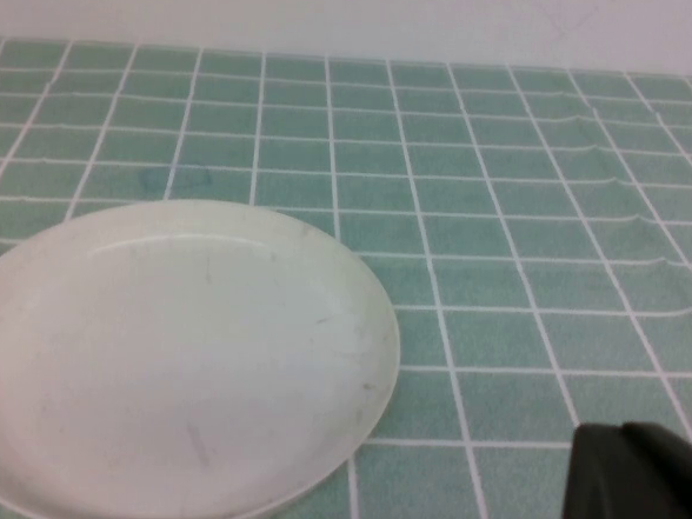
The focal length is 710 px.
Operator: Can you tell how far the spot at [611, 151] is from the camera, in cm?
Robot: 48.3 centimeters
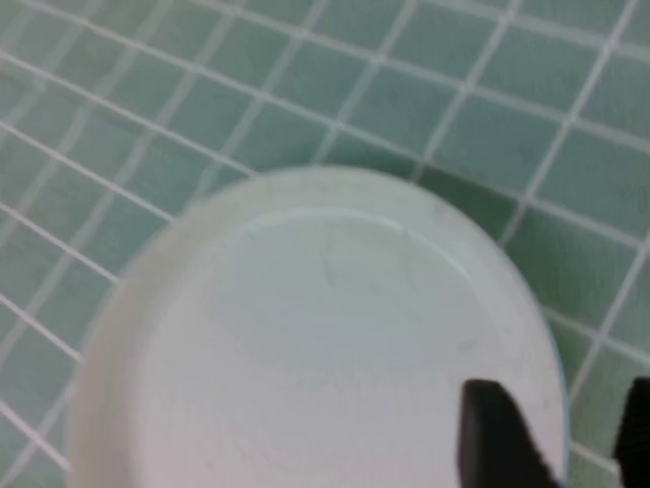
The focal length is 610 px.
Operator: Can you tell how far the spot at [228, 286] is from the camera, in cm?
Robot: 29.6 centimeters
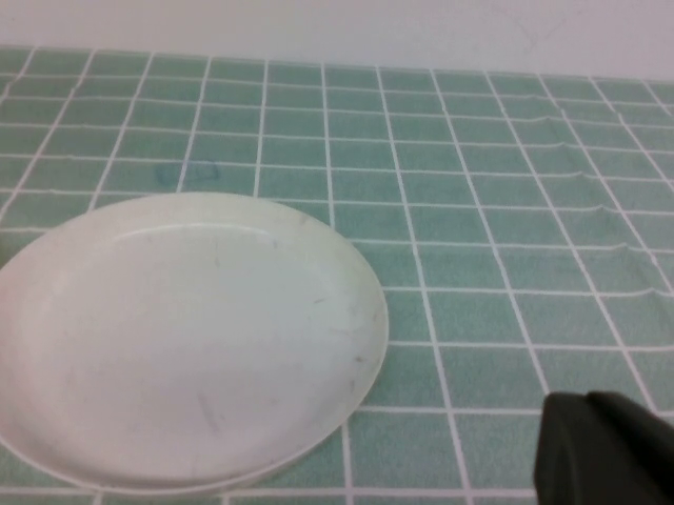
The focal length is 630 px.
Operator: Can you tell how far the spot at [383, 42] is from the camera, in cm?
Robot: 53.0 centimeters
